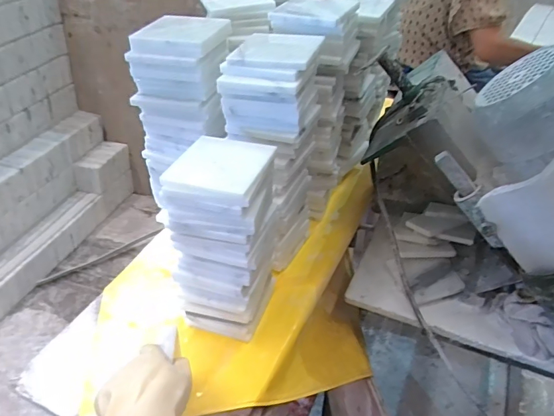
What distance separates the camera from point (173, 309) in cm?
68.9

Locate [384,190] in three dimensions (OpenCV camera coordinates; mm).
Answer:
(216, -35, 897)

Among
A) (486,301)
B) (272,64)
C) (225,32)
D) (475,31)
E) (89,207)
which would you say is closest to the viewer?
(272,64)

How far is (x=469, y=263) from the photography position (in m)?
0.800

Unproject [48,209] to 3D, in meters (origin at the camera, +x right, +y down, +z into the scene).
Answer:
(-0.786, 0.006, 1.542)

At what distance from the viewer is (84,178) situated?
1629 millimetres

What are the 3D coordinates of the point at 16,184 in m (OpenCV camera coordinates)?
(-0.819, -0.074, 1.410)

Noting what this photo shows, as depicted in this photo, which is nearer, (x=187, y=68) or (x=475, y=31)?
(x=187, y=68)

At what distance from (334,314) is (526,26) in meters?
1.924

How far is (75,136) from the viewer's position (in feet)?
5.233

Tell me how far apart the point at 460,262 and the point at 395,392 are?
72.3 centimetres

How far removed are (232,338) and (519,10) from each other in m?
2.428

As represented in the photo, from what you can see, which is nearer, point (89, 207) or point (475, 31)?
point (475, 31)

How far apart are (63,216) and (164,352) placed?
122.0cm

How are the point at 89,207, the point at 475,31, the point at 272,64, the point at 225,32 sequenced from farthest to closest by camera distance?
the point at 89,207 → the point at 475,31 → the point at 225,32 → the point at 272,64

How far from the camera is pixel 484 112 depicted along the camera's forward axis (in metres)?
0.574

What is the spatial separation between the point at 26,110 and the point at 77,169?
0.251 meters

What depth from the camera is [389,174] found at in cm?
87.4

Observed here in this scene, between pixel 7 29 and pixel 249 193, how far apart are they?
51.81 inches

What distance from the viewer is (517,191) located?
0.518 metres

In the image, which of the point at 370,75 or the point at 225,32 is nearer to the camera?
the point at 225,32

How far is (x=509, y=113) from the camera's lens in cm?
54.7

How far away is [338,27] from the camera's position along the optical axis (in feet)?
1.925
